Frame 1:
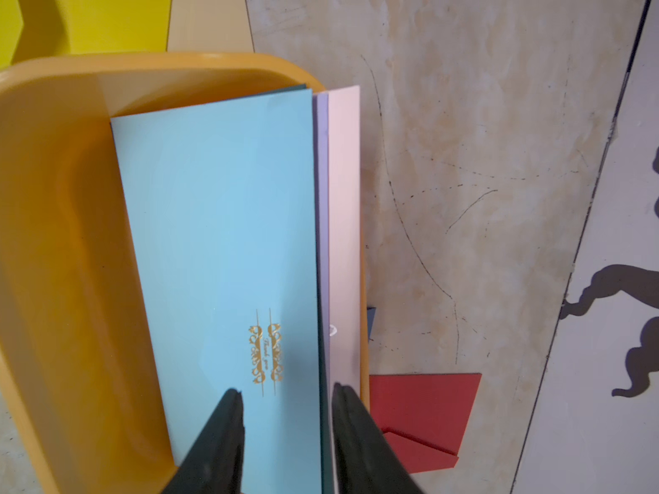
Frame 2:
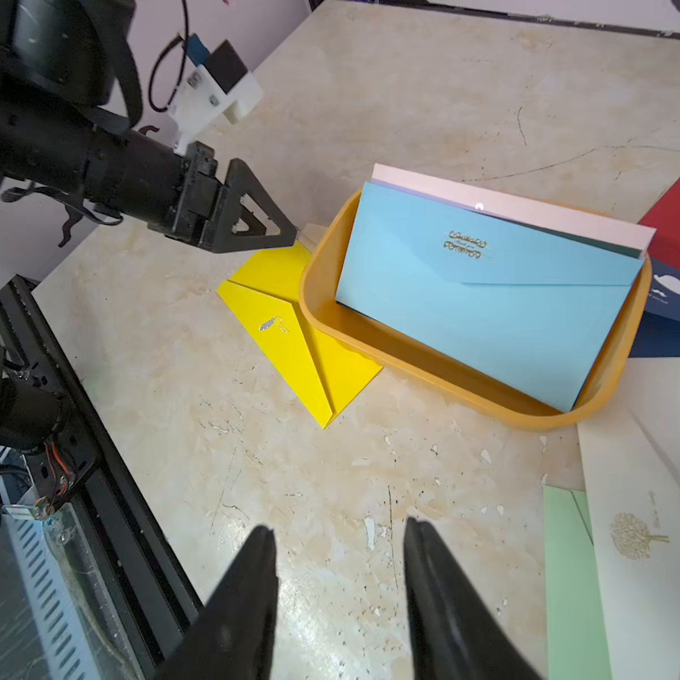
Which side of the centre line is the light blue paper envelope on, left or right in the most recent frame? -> right
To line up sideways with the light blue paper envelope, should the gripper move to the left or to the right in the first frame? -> left
